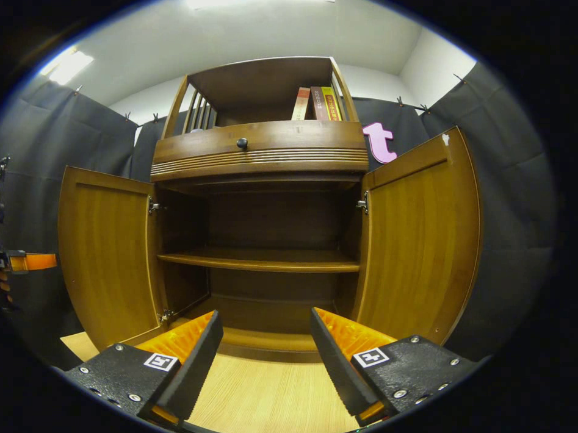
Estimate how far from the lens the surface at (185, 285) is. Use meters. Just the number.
0.623
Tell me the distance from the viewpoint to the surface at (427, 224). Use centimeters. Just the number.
21.0
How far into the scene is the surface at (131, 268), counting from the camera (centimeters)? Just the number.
36.4
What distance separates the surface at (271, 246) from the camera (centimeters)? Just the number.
82.9
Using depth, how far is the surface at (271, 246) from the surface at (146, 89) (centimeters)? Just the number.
260.7
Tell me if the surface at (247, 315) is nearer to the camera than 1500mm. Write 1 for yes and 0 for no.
1
